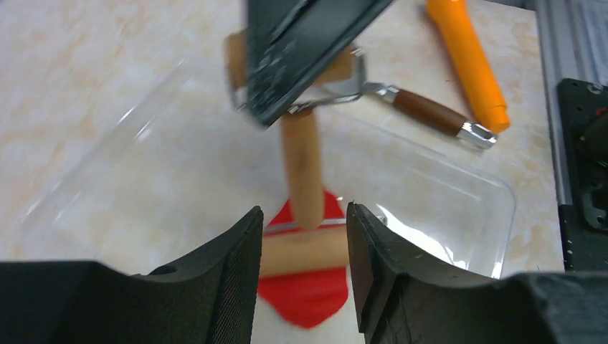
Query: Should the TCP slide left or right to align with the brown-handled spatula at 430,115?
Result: right
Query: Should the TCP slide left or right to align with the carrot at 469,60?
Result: right
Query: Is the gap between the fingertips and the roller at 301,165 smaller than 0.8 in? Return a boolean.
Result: False
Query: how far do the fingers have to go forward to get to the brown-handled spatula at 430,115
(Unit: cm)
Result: 17.9
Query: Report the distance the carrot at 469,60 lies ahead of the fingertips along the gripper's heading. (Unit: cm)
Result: 24.9
